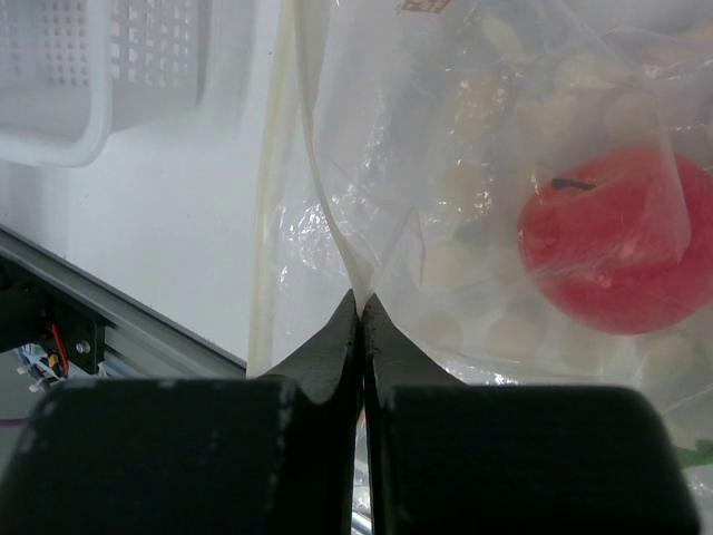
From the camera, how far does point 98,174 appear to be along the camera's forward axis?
37.5 centimetres

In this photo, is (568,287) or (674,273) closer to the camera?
(674,273)

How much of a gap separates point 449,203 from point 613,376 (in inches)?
5.19

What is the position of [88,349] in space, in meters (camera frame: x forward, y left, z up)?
(0.425, 0.269, -0.078)

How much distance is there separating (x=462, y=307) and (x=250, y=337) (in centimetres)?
17.0

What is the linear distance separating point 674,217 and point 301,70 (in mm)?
220

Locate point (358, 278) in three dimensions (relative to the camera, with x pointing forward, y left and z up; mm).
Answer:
(289, 2, -5)

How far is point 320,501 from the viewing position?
0.061 m

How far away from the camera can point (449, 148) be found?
0.810 ft

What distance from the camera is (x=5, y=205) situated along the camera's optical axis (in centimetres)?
45.1

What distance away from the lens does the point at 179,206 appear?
1.122 feet

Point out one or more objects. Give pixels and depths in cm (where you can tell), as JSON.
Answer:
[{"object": "zip-top bag", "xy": [447, 201], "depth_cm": 25.6}, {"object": "red fruit", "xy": [618, 240]}, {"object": "zipper", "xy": [265, 256], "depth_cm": 31.8}]

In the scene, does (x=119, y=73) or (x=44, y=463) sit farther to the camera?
(x=119, y=73)

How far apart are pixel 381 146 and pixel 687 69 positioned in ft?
0.501

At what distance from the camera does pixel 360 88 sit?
0.259 m

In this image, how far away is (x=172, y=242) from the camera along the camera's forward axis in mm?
354

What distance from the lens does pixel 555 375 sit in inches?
9.96
